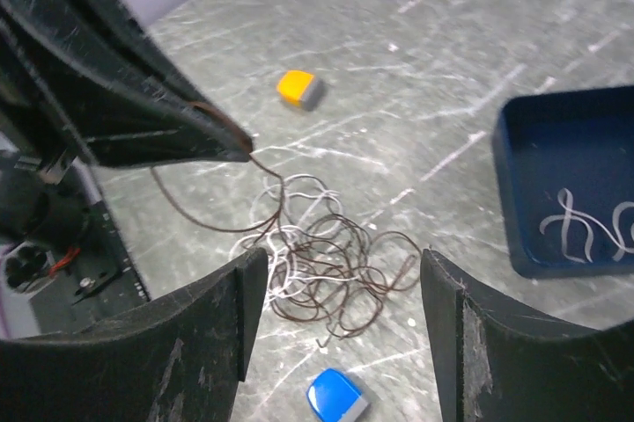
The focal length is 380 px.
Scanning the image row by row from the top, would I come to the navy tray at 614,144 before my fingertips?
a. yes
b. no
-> a. yes
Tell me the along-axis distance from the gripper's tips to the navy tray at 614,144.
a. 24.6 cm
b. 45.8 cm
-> a. 24.6 cm
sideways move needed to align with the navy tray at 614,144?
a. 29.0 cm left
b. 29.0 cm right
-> b. 29.0 cm right
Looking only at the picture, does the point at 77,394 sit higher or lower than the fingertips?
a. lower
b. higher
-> a. lower
